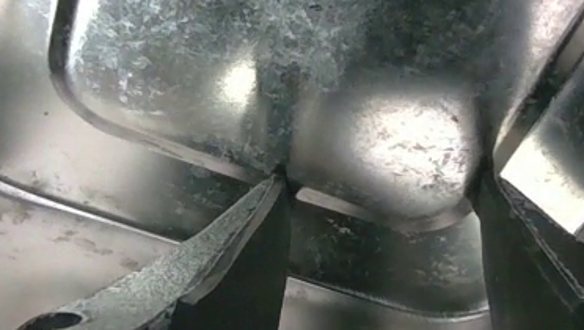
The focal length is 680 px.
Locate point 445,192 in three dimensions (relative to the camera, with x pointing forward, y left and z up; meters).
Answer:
(0.152, -0.035, -0.006)

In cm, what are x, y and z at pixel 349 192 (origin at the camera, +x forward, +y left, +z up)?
(15.6, -1.3, -0.6)

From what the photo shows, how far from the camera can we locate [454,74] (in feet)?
0.435

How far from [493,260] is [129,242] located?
0.271 ft

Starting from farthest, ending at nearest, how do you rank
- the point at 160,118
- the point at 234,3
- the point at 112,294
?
the point at 160,118, the point at 234,3, the point at 112,294

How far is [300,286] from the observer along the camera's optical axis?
0.545 feet

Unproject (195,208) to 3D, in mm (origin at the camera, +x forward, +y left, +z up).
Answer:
(161, 21, -10)

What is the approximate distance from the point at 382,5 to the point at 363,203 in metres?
0.050

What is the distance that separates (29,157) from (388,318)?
0.089 m

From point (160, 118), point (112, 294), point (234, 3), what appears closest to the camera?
point (112, 294)

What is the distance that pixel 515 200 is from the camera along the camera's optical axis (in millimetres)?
122

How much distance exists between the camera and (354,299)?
0.168 m

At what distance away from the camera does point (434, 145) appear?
14.5cm

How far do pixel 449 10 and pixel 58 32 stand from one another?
0.077 m

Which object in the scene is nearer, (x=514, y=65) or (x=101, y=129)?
(x=514, y=65)

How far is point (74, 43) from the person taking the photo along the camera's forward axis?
0.141 metres

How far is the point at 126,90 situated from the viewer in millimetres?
147

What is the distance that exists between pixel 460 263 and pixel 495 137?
0.119 feet

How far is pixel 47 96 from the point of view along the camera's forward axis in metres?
0.150

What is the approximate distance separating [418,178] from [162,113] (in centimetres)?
5.7

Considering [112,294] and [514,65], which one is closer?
[112,294]

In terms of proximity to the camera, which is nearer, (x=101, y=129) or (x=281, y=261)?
(x=281, y=261)

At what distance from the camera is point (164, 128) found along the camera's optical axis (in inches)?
5.99
